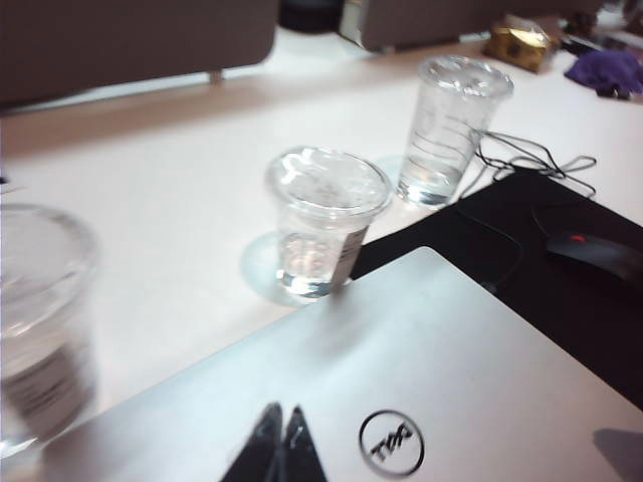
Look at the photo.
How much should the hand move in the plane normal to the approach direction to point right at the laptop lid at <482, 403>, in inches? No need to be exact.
right 4 inches; down 6 inches
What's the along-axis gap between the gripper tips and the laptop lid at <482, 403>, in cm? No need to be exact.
~15 centimeters
